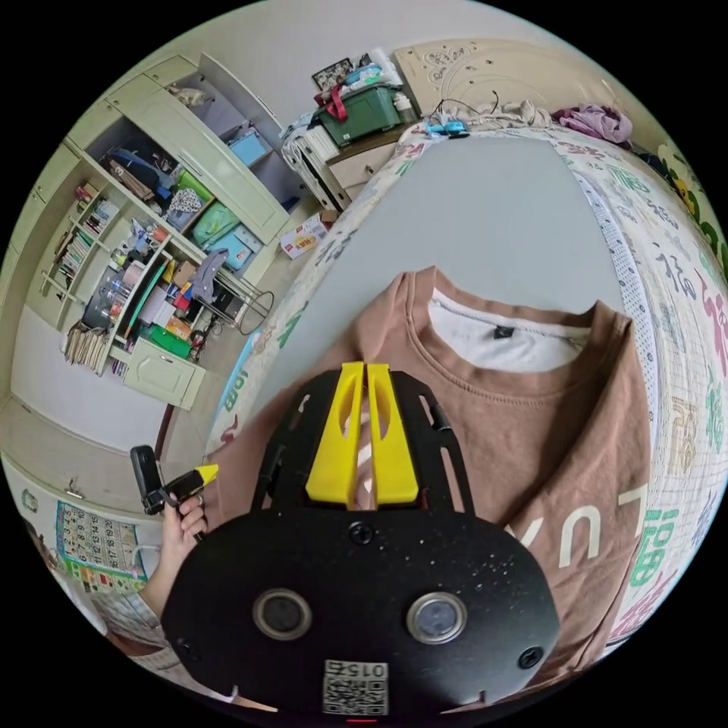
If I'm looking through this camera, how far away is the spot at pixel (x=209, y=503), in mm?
356 mm
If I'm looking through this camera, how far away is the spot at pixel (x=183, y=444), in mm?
2008 mm
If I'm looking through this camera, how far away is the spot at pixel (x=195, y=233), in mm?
1765 mm
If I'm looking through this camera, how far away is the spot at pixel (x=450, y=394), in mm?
266 mm
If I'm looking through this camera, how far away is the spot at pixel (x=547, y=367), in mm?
221 mm
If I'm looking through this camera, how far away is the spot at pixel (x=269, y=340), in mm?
588 mm
